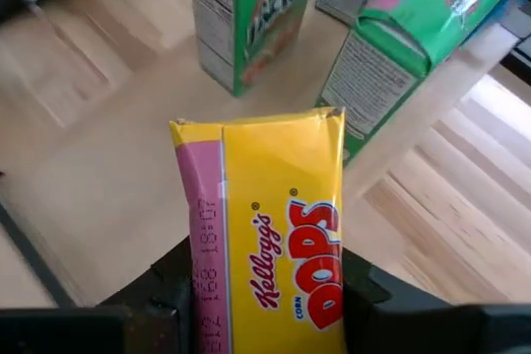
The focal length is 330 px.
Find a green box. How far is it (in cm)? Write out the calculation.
Position in the image: (410, 30)
Opposite edges: (357, 20), (422, 80)
Span in pixels = √((422 − 357)² + (80 − 20)²) = 88 px
True span ≈ 3.8 cm
Distance = focal length × true span / span in pixels = 330 × 3.8 / 88 = 14.2 cm
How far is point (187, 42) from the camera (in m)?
0.28
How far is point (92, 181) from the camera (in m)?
0.26
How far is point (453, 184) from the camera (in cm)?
39.6
